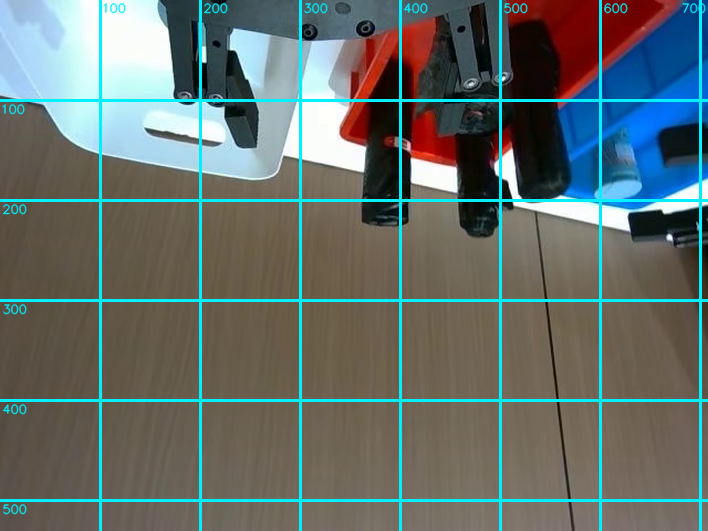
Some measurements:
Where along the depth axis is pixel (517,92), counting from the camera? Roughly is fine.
The depth of pixel (517,92) is 37 cm.
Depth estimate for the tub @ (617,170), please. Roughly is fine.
The z-distance from the camera to the tub @ (617,170) is 49 cm.
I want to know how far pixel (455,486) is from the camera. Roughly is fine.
The photo places pixel (455,486) at a depth of 55 cm.
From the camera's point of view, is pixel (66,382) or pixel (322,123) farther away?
Comparing pixel (322,123) with pixel (66,382), the object at greater depth is pixel (322,123).
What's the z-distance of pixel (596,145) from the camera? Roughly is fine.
Measured from the camera, pixel (596,145) is 52 cm away.
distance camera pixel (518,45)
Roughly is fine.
The distance between the lens and pixel (518,45) is 38 cm.
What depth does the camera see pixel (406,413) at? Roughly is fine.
Along the camera's viewing axis, pixel (406,413) is 56 cm out.
